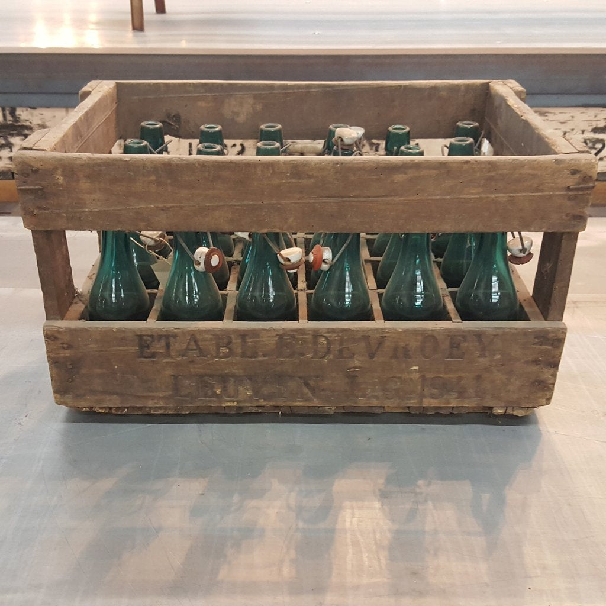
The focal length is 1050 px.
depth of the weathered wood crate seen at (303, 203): 91.5 cm.
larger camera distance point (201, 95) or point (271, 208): Point (201, 95).
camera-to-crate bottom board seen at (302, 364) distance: 96.5 cm.
